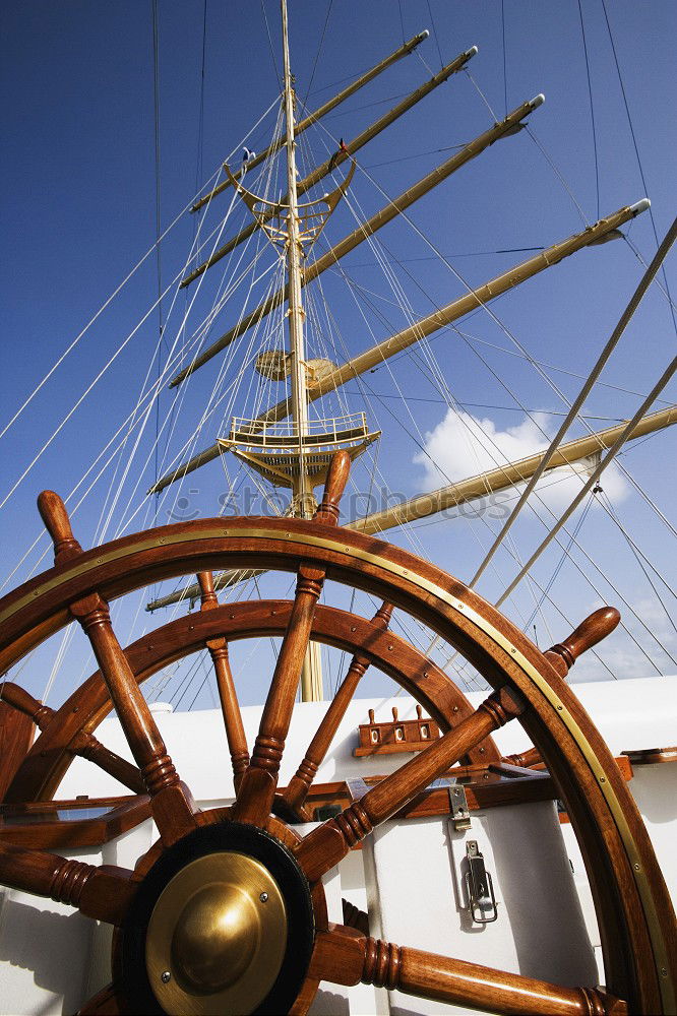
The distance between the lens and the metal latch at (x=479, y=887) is 41.8 inches.
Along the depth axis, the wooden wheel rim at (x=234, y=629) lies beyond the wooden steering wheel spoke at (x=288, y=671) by 32.3 inches.
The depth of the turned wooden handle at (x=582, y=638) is 44.9 inches.
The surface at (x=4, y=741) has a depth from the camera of 75.9 inches.
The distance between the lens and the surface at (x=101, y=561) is 44.4 inches.
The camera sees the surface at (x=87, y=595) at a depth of 44.3 inches.
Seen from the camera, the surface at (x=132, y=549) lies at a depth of 44.7 inches.
